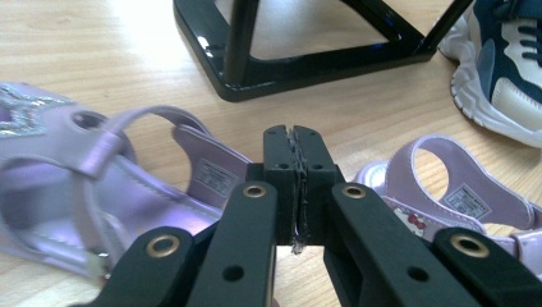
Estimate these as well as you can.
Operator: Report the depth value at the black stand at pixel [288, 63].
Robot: 24 centimetres, roughly.
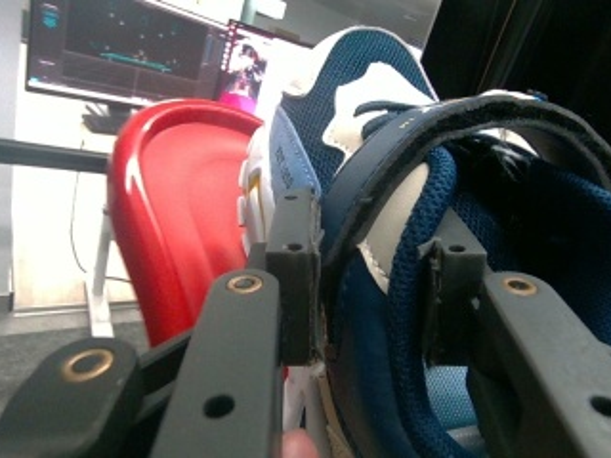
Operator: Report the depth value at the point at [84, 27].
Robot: 126 centimetres, roughly.
